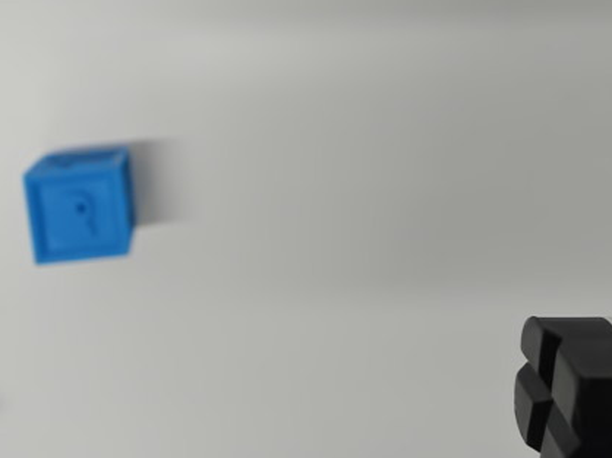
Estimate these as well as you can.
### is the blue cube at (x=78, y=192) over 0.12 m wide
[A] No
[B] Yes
[A]

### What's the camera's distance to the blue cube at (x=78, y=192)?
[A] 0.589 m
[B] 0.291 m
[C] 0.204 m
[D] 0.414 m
[D]

